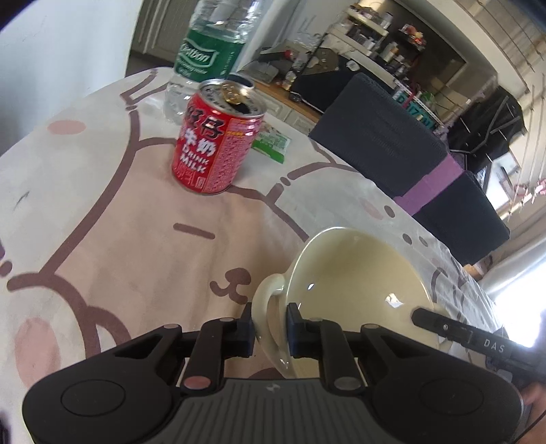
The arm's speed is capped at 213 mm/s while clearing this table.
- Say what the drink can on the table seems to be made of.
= It seems to be made of metal.
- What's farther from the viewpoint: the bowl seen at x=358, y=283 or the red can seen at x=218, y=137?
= bowl
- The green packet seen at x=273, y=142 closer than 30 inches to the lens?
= Yes.
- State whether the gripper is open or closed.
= The gripper is mostly closed, with its fingertips on either side of the pale bowl's wall.
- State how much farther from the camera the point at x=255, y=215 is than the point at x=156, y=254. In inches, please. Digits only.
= 2.5
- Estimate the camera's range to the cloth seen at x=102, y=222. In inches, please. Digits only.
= 6.6
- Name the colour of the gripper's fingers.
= Mostly black
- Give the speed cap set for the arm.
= 213 mm/s
